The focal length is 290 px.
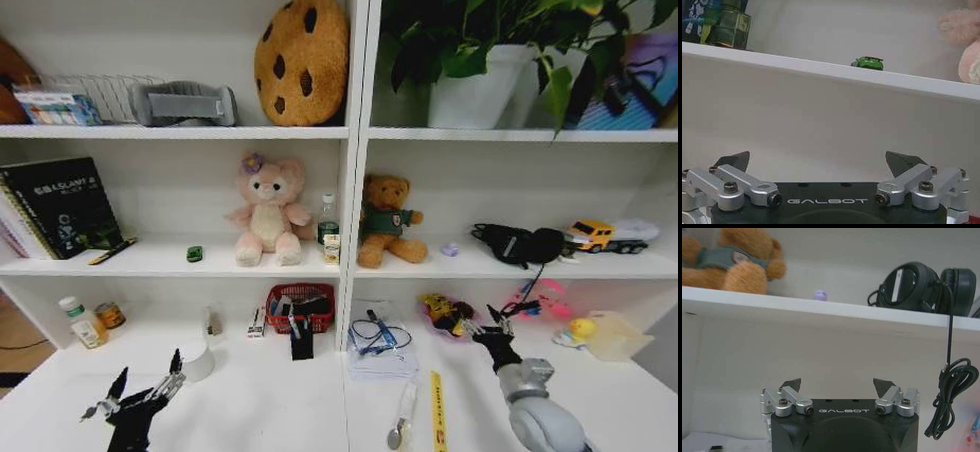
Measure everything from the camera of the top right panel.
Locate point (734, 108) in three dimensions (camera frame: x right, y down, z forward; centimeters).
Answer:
(-24.3, -0.9, 71.9)

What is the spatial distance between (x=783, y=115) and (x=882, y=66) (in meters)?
0.316

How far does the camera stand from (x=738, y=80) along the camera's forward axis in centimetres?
71.3

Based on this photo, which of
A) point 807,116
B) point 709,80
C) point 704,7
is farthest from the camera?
point 709,80

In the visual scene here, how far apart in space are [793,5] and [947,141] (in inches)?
17.81

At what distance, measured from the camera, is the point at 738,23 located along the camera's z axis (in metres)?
0.567

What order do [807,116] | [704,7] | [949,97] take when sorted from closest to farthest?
[949,97]
[704,7]
[807,116]

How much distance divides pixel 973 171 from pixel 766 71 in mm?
492

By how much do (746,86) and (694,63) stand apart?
167mm

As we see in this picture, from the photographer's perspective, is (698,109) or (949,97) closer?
(949,97)

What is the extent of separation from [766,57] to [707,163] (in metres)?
0.434

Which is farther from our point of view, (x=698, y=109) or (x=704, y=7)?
(x=698, y=109)

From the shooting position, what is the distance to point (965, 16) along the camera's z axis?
476mm

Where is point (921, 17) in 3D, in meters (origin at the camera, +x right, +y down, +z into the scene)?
(0.188, -0.198, 0.614)

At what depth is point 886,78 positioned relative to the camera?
0.400 metres

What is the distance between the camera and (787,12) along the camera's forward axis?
0.677m

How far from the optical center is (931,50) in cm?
61.3

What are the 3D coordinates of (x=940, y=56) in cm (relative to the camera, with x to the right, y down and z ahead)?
(22.1, -11.5, 61.0)

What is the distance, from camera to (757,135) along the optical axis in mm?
708

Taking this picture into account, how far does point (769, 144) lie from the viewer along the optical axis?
2.303 ft

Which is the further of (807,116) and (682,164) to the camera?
(682,164)

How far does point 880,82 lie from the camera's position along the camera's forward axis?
1.317 feet

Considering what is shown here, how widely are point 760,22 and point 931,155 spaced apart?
0.494 m
